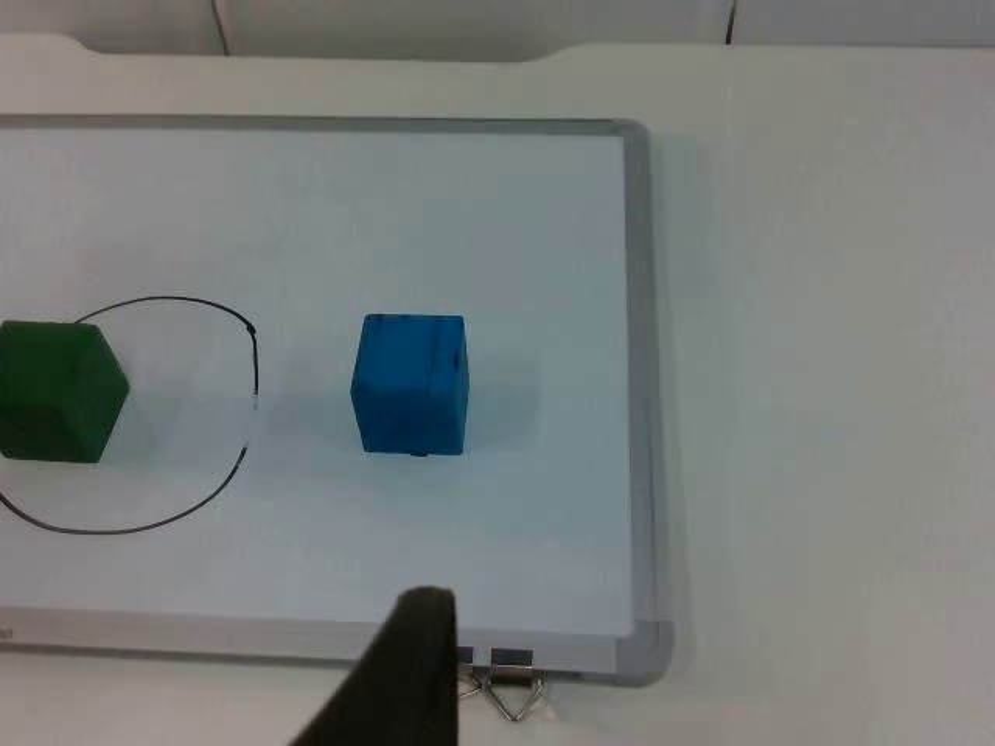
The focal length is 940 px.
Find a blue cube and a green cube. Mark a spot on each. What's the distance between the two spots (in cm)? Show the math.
Blue cube: pixel (412, 384), depth ≈ 43.0 cm
Green cube: pixel (61, 390), depth ≈ 44.2 cm
Difference in the image plane ≈ 16.3 cm
Depth difference = 44.2 − 43.0 = 1.2 cm
Distance = √(difference in the image plane² + depth difference²) = √(16.3² + 1.2²) = 16.3 cm
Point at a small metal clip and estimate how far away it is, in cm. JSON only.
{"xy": [506, 684], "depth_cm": 39.9}
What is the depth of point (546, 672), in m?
0.397
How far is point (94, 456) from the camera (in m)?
0.470
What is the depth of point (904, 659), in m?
0.397
